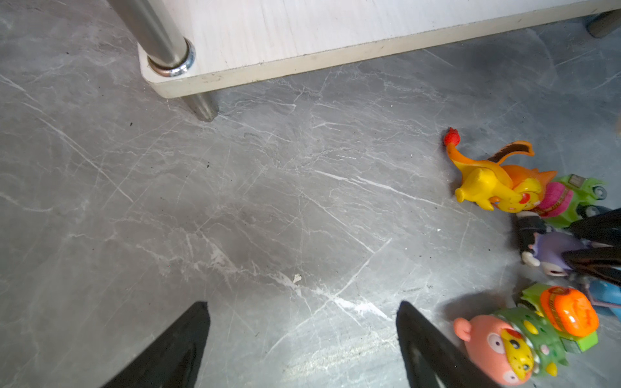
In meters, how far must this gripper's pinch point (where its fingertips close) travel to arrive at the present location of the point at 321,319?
0.10

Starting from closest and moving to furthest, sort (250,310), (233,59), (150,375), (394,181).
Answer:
(150,375)
(233,59)
(250,310)
(394,181)

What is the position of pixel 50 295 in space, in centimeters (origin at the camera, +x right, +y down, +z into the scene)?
(-20.2, 7.9, 17.3)

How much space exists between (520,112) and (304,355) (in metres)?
0.31

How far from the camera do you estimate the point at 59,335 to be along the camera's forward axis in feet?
0.55

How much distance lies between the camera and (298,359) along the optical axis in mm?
174

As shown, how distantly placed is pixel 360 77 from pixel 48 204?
308 mm

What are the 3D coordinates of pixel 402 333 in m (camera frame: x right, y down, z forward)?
(0.042, 0.056, 0.091)

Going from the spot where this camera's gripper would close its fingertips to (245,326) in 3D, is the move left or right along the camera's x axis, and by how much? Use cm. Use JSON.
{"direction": "left", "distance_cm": 4.8}

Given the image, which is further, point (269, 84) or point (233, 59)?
point (269, 84)

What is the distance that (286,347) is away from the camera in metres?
0.17

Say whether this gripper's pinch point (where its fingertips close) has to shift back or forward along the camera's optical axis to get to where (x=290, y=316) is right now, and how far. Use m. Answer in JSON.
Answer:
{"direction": "forward", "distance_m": 0.085}

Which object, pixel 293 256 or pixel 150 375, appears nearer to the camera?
pixel 150 375

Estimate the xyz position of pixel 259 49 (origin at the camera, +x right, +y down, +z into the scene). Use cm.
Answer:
(-3.1, -9.3, 15.3)

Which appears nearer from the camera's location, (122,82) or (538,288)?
(538,288)

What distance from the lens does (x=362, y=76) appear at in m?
0.23

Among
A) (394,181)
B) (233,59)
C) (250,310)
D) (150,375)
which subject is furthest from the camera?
(394,181)

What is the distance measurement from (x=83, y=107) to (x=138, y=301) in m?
0.18

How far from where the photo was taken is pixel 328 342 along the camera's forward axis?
0.583ft

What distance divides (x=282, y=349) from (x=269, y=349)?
10 millimetres

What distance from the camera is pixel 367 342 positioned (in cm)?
17.9

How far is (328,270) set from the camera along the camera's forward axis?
188mm

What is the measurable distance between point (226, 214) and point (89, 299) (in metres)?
0.12

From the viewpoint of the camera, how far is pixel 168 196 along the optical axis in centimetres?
19.3

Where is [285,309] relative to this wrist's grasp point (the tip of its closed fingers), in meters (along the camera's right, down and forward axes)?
(-0.015, 0.042, 0.085)

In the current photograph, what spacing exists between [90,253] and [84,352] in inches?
2.75

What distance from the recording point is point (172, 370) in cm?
6.9
